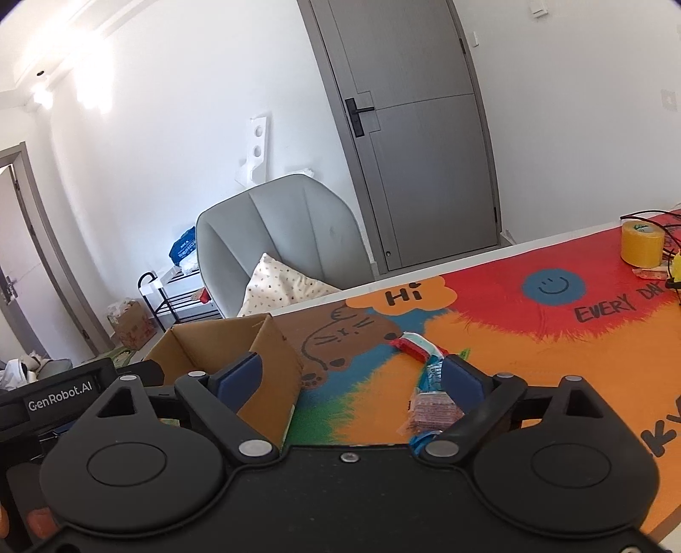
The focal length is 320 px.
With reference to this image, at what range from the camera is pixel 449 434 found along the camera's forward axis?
6.2 centimetres

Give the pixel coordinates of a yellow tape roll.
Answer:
[642, 243]

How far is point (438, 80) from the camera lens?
1481 millimetres

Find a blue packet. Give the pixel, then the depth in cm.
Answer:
(432, 377), 28.1 cm

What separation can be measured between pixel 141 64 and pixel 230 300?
1.868 metres

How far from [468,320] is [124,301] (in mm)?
2661

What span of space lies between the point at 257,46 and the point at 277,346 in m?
1.822

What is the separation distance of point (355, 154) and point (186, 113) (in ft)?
3.516

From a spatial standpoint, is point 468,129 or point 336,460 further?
point 468,129

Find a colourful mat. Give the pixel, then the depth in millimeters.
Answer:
(532, 332), 312 millimeters

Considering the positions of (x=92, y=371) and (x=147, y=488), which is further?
(x=92, y=371)

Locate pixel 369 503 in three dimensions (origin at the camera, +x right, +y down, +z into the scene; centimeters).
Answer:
(0.3, 3.7, 4.3)

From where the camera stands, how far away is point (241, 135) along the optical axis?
163.3 cm

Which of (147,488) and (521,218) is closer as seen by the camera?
(147,488)

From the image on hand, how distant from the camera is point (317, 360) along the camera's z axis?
0.382m

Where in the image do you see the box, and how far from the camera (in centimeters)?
(273, 353), 28.0 centimeters

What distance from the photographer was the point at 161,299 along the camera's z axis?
2.117 meters

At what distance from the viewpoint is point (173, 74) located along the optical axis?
1.411m

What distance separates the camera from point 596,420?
2.13 inches

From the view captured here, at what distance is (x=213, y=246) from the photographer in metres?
0.779

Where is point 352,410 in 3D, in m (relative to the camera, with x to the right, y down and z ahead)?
(0.002, 0.129, 0.299)

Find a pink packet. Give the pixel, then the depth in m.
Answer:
[434,411], 0.246 m
